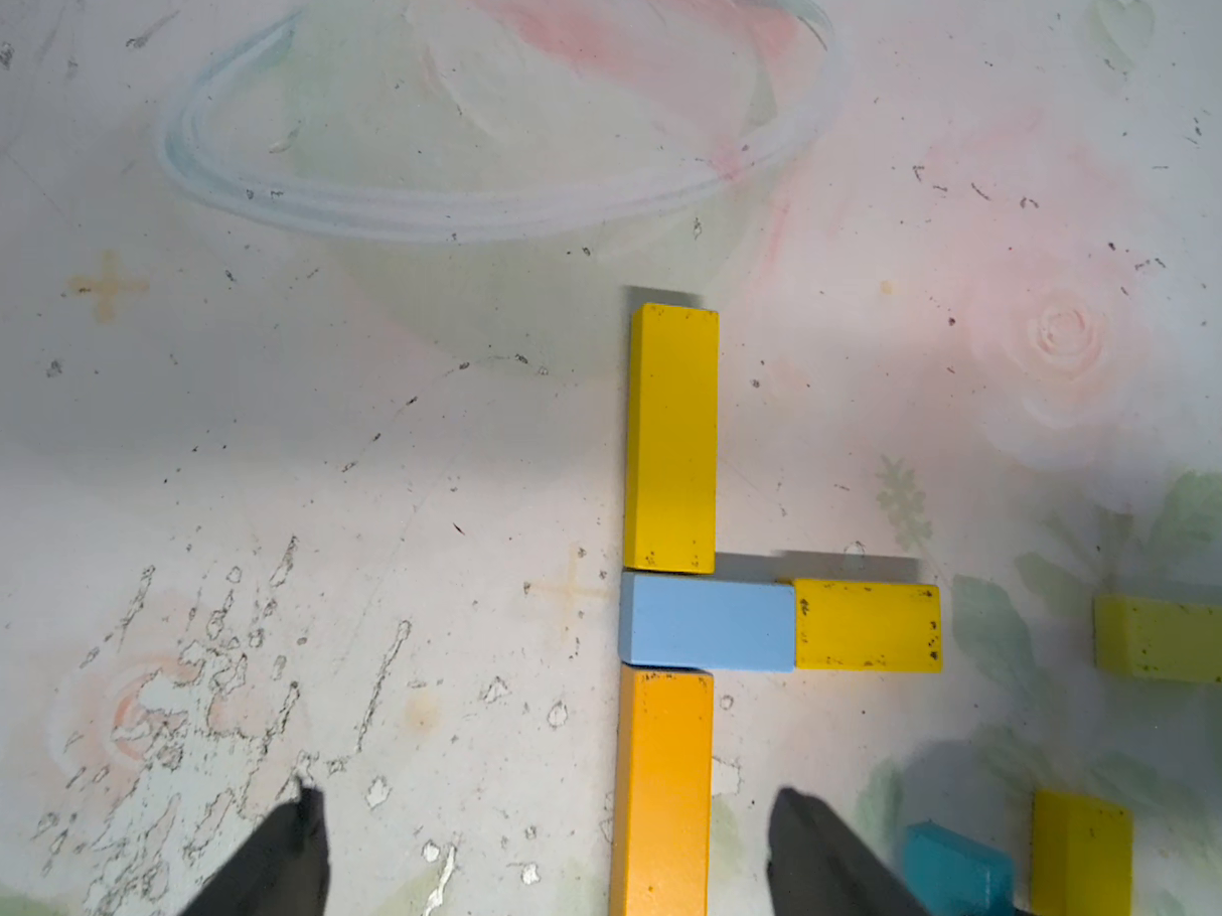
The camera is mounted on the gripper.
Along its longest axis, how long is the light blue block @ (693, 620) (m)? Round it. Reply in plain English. 0.06m, roughly.
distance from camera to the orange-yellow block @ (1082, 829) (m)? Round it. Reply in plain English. Looks like 0.25m.
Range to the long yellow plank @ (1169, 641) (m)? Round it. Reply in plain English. The long yellow plank @ (1169, 641) sits about 0.27m away.
